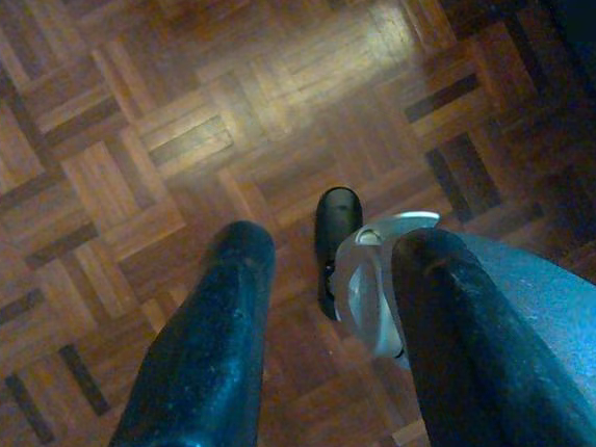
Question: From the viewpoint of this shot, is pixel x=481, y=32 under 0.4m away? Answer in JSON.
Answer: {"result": false}

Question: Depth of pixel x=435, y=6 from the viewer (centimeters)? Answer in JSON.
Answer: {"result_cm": 63}

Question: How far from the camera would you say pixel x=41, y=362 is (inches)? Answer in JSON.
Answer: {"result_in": 26}

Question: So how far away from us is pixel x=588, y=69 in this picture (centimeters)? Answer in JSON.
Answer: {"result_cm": 62}

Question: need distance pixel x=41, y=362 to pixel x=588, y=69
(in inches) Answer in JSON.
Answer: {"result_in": 38}

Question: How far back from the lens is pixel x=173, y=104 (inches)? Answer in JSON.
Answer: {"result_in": 25}

